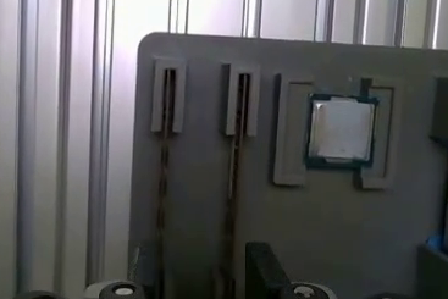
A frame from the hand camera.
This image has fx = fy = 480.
Question: Would the square silver processor chip @ <342, 120> go between two walls 0.01 m apart?
Answer: no

